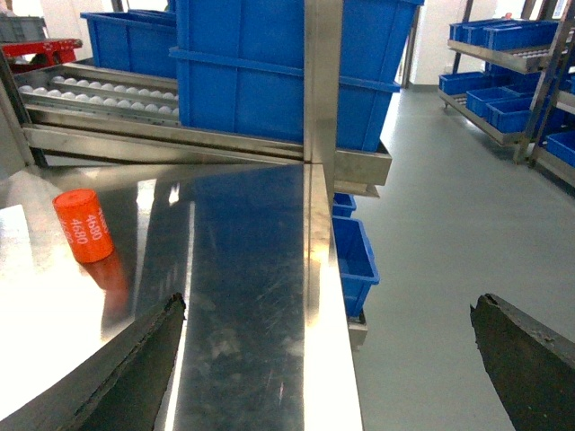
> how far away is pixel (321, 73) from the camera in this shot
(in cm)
65.5cm.
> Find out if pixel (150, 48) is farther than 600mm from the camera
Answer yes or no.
Yes.
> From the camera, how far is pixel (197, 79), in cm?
76.5cm or so.
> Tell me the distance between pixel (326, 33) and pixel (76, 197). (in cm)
Looks like 47.6cm.
